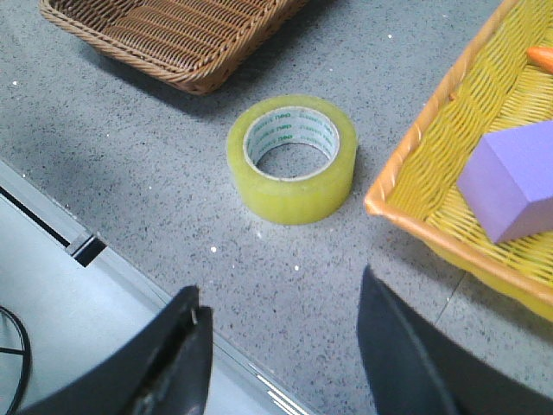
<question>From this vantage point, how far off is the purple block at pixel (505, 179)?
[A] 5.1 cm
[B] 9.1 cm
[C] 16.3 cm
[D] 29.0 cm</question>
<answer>D</answer>
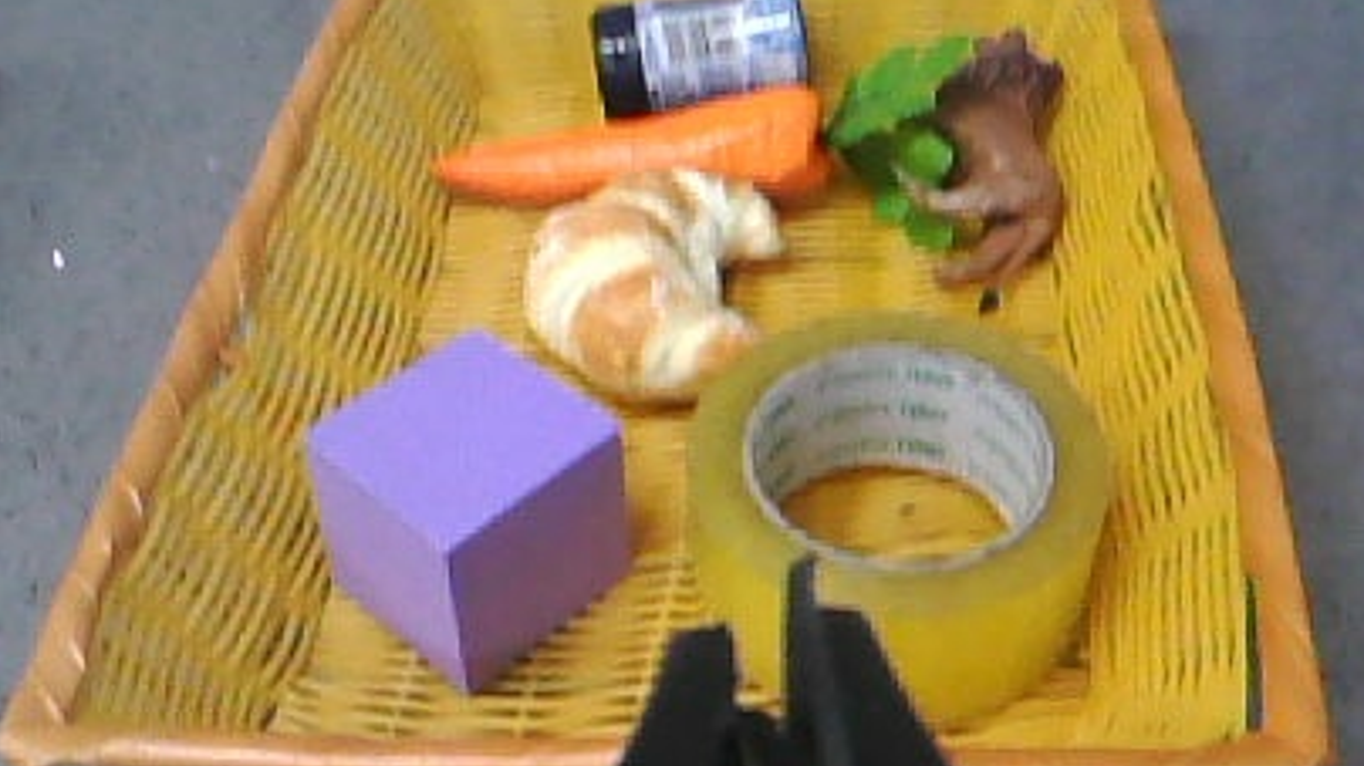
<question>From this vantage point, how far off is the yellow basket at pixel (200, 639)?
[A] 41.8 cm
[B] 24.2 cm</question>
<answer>A</answer>
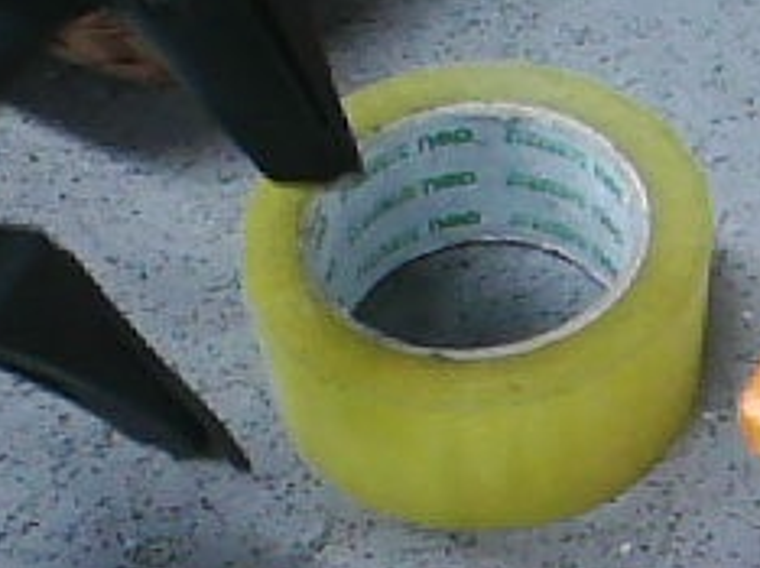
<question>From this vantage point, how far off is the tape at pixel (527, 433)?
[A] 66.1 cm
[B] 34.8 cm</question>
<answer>B</answer>
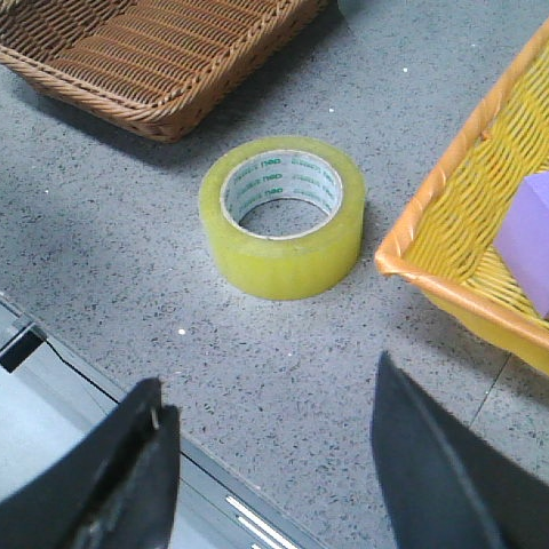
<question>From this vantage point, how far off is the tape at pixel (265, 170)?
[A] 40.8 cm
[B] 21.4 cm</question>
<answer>A</answer>
